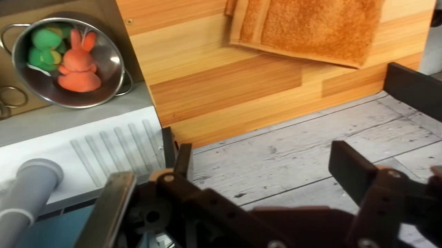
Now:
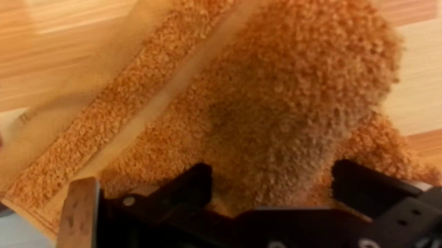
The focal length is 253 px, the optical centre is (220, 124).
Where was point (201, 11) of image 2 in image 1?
out of view
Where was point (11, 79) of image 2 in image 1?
[141, 19]
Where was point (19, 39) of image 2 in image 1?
out of view
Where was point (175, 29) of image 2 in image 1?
out of view
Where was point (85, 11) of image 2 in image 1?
out of view
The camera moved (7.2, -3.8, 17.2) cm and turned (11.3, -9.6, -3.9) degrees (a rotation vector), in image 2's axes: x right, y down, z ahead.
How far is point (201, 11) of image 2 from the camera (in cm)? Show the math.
Same point in image 1: out of view, so can't triangulate
Depth by eye ~ 11.5 cm
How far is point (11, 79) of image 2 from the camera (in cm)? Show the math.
Same point in image 1: (141, 19)
Lens distortion: small
Without the rotation = (141, 19) rotated by (-11.3, 9.6, 3.9) degrees = (194, 73)
Shift in x = 194 - 11 = 183 px
Pixels from centre = 194 - 220 = -26 px
Depth = (focal length * move right - pixels from centre * move ahead) / shift = (253 * 7.2 - (-26) * 17.2) / 183 = (1821.6 - (-447.2)) / 183 = 2268.8 / 183 = 12.4 cm
